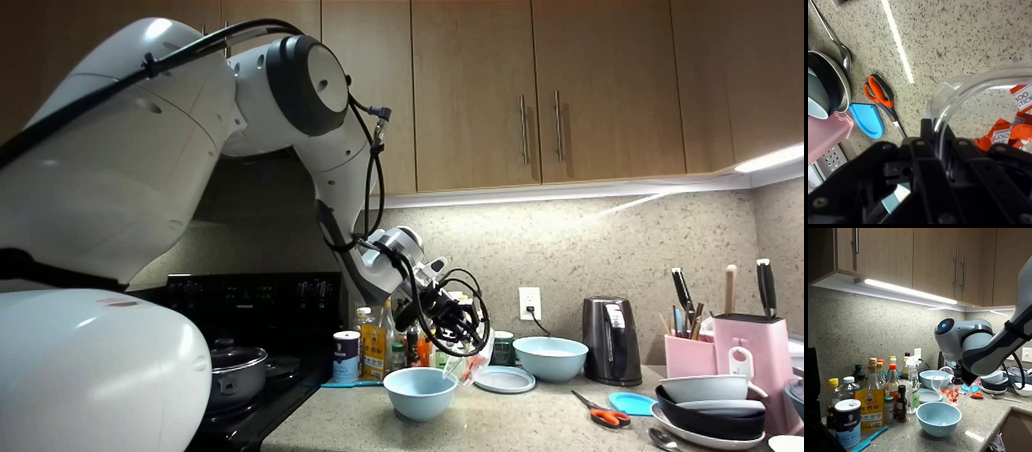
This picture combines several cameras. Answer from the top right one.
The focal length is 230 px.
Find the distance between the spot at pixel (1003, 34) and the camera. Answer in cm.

28.9 cm.

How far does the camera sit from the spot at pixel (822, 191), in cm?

8.5 cm.

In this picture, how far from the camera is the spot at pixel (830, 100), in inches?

19.6 in.

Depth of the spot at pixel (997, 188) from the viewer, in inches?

3.5 in.

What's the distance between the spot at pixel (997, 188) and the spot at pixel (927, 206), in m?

0.030 m.

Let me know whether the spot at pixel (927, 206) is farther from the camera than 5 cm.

Yes.

